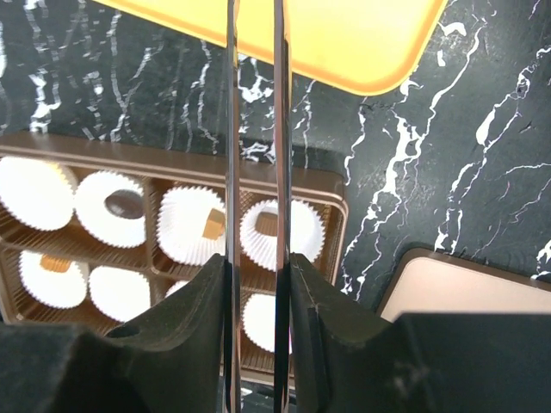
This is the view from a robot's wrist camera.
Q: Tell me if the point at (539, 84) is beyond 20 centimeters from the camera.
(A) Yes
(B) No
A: A
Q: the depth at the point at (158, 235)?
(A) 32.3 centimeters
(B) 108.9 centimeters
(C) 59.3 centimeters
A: A
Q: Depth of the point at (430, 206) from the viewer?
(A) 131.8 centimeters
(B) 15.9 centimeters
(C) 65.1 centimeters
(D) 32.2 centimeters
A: D
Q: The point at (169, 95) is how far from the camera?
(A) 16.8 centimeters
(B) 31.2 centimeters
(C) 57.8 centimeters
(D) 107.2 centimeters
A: B
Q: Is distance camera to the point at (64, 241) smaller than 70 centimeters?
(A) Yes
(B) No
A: A
